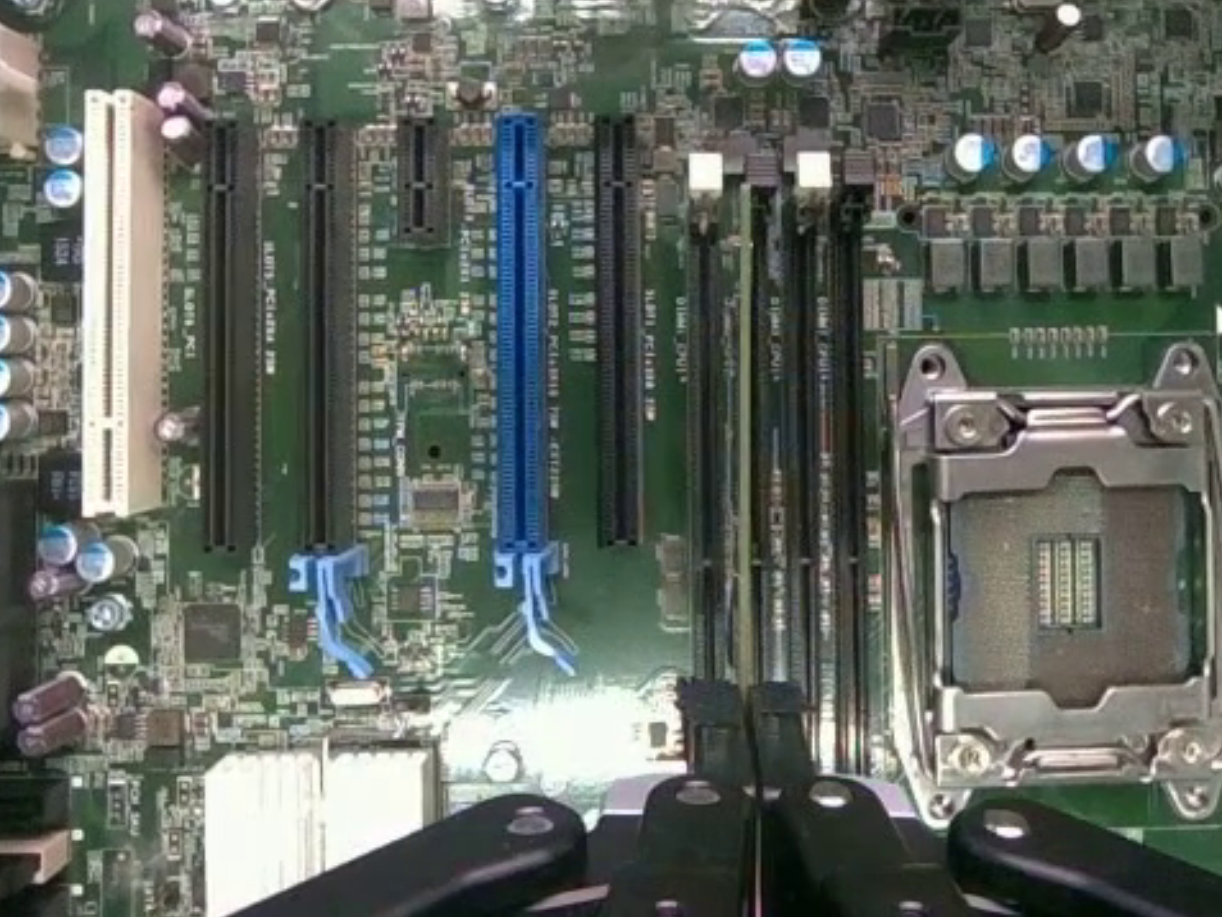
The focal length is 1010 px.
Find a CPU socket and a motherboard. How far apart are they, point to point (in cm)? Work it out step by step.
CPU socket: pixel (1087, 646), depth ≈ 21.5 cm
Motherboard: pixel (854, 313), depth ≈ 21.6 cm
Difference in the image plane ≈ 8.7 cm
Depth difference = 21.6 − 21.5 = 0.1 cm
Total distance = √(difference in the image plane² + depth difference²) = √(8.7² + 0.1²) = 8.7 cm
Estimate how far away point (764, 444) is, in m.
0.22
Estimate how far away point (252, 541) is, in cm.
21.2
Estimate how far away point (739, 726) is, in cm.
12.1
